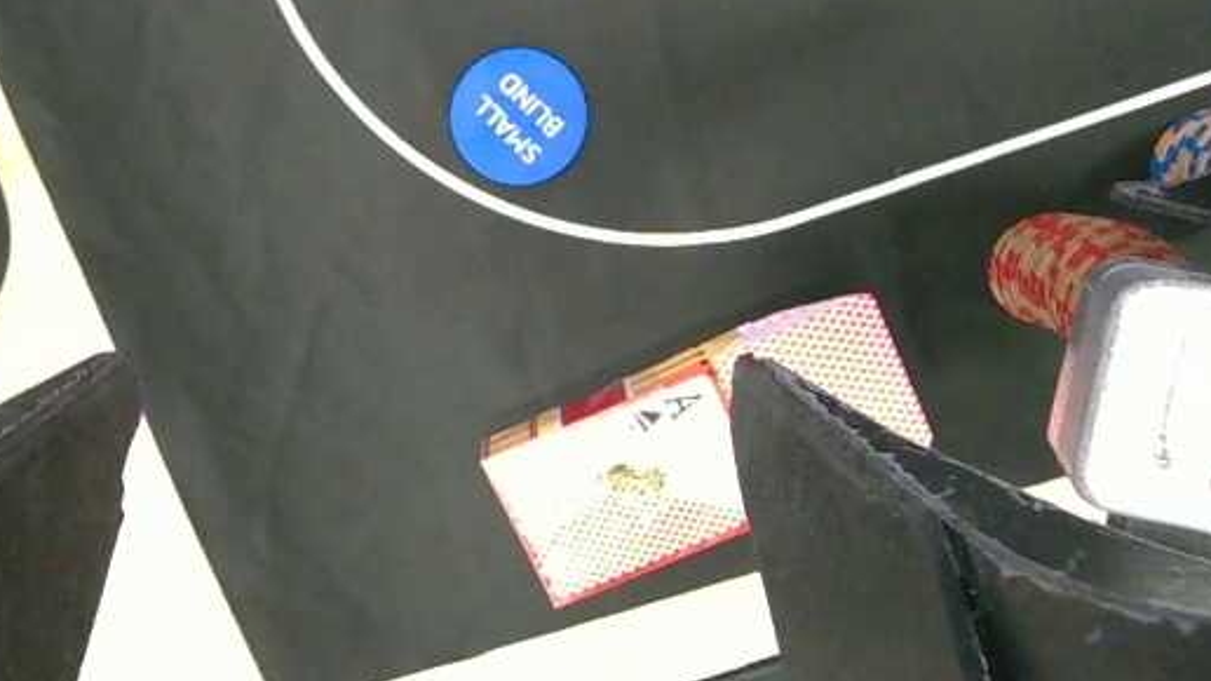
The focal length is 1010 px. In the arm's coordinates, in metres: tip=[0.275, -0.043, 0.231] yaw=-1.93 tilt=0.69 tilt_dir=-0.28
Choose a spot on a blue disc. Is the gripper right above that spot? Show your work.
Blue disc: at (517, 102)
Spot straight below the gripper: (498, 179)
Offset right in the picture ≈ 0.007 m
Offset up in the picture ≈ 0.028 m
Picture right, in the arm's axes = (cos(yaw), sin(yaw)) = (cos(-1.93), sin(-1.93)) = (-0.352, -0.936)
Picture up, in the arm's axes = (-sin(yaw), cos(yaw)) = (0.936, -0.352)
Move = offset right × picture right + offset up × picture up = 0.007 × (-0.352, -0.936) + 0.028 × (0.936, -0.352) = (0.024, -0.016) m
New position = tip + move = (0.275, -0.043) + (0.024, -0.016) = (0.299, -0.059) m
Length of the move = √(0.024² + (-0.016)²) = 0.029 m
Lined up (within 0.02 m)? 0.029 ≥ 0.02, so no
